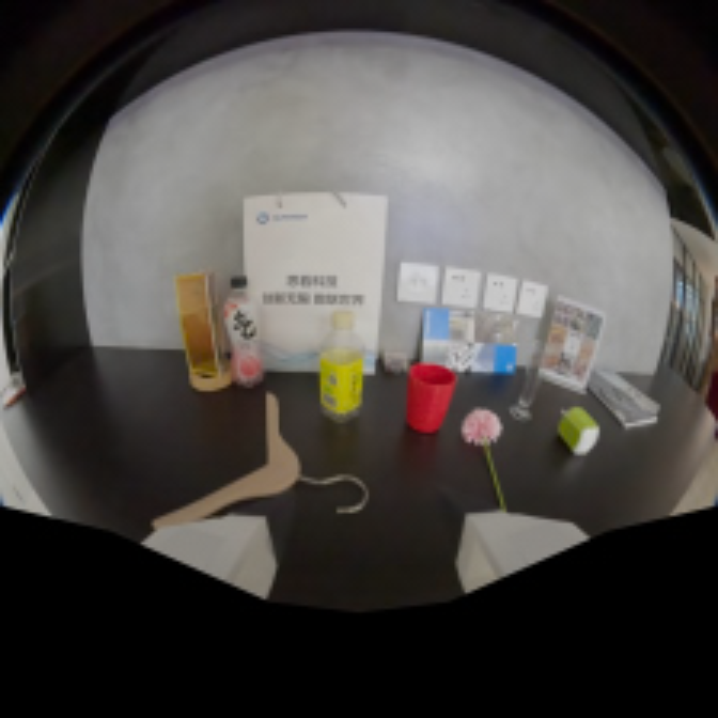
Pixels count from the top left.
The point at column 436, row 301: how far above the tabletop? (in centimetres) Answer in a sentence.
It's 15cm up.
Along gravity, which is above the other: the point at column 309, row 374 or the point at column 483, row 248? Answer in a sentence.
The point at column 483, row 248 is higher.
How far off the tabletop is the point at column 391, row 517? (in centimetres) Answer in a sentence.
Its height is 0cm.
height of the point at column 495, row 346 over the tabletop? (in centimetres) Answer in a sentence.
It's 6cm up.
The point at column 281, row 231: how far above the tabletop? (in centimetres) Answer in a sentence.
It's 28cm up.
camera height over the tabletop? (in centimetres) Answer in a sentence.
It's 28cm up.
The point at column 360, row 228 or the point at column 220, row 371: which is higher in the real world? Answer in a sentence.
It's the point at column 360, row 228.
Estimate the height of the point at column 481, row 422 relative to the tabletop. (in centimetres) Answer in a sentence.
Its height is 3cm.
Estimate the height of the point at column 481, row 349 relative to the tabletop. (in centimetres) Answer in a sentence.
Its height is 5cm.
